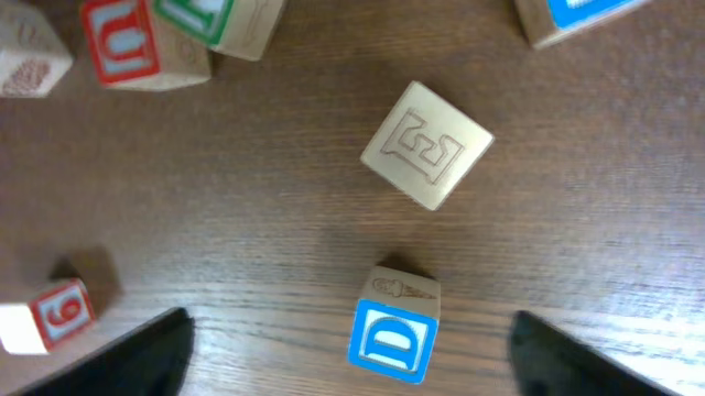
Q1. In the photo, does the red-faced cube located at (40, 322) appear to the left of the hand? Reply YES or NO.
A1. YES

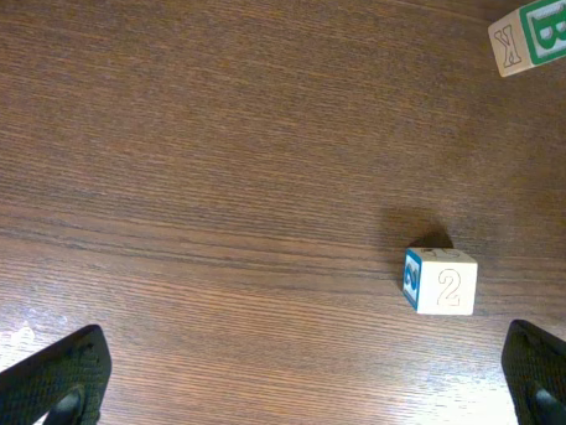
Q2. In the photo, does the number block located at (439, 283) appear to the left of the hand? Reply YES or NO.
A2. NO

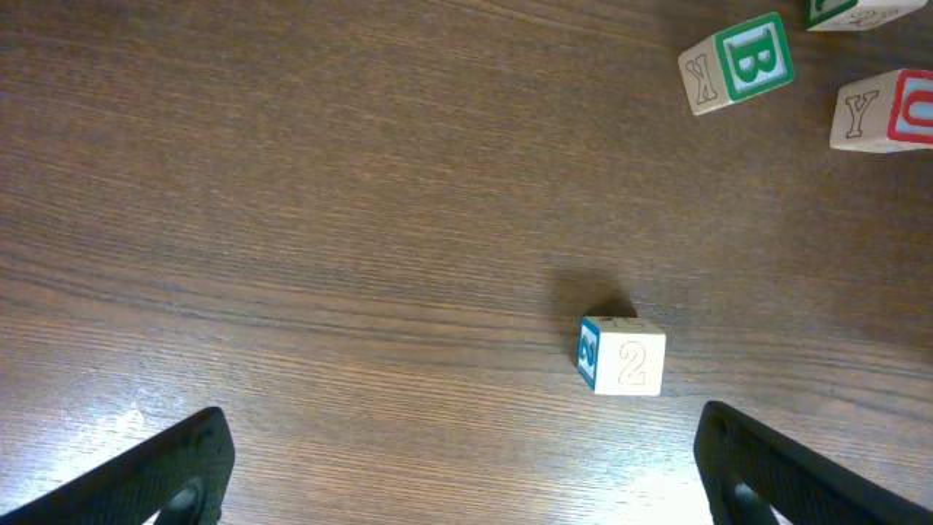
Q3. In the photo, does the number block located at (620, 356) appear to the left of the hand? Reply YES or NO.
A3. NO

